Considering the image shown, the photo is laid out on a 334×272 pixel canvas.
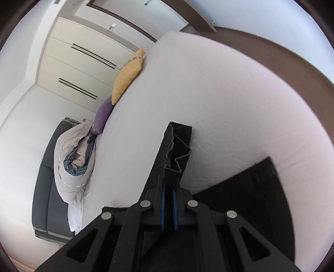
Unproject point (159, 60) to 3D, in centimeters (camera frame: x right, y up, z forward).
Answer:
(-3.4, 41.3, 54.1)

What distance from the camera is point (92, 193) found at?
663mm

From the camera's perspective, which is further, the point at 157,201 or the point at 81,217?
the point at 81,217

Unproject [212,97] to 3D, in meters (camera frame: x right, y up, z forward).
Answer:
(0.084, 0.086, 0.217)

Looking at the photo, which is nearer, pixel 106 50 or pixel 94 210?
pixel 94 210

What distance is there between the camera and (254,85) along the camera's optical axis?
0.154 meters

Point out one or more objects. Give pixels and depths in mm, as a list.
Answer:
- rolled duvet (71, 165): 727 mm
- purple pillow (103, 116): 964 mm
- bed (229, 104): 184 mm
- yellow pillow (128, 73): 754 mm

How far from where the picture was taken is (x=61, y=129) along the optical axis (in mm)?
1516

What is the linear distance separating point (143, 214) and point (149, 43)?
2.643 m

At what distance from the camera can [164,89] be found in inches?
14.83

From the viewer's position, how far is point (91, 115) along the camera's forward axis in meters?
2.237

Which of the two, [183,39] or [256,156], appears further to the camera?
[183,39]

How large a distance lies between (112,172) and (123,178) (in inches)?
5.32

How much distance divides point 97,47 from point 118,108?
155.8 centimetres

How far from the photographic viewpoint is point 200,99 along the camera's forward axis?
0.238m

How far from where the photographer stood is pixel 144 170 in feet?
1.008

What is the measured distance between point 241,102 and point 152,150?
0.220 meters

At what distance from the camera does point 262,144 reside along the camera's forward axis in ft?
0.416
